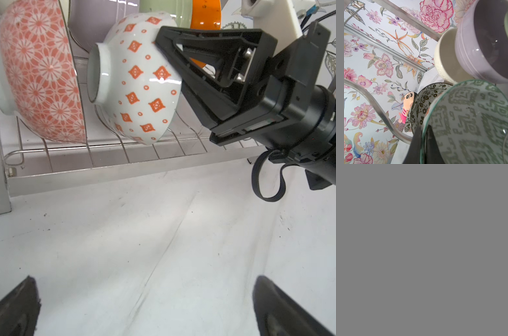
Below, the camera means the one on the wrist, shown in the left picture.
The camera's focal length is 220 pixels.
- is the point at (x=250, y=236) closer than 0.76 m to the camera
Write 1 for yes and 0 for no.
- 1
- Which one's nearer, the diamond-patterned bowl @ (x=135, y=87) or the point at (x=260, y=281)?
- The point at (x=260, y=281).
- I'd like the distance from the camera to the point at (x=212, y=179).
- 0.339 m.
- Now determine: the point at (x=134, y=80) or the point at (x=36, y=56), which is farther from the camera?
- The point at (x=134, y=80).
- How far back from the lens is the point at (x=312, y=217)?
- 0.421 m.
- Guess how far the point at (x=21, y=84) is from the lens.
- 0.134 m.
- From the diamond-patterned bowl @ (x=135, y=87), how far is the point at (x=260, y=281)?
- 0.148 m.
